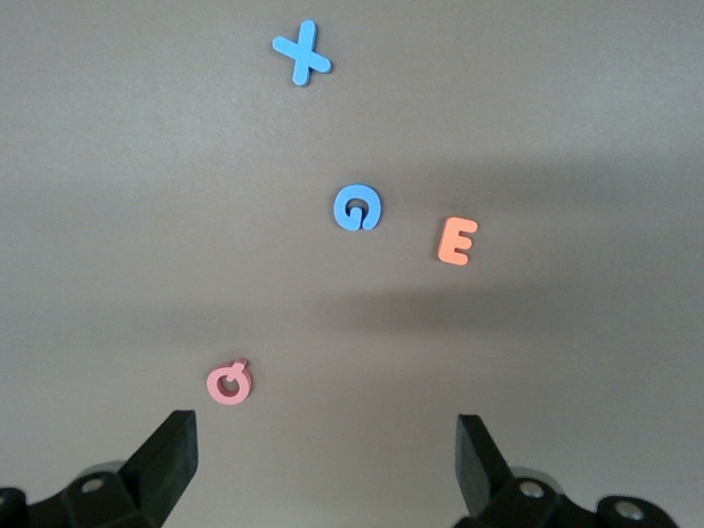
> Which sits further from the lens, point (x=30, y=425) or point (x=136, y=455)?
Point (x=30, y=425).
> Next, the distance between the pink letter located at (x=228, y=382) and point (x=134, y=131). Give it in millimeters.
194 mm.
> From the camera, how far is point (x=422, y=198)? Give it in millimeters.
303 mm.
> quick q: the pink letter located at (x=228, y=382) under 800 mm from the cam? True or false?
True.
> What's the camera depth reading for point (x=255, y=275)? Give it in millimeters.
321 mm.
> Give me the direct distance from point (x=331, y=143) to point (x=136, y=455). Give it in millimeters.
225 mm.
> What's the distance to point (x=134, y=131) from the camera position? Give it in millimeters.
298 mm.
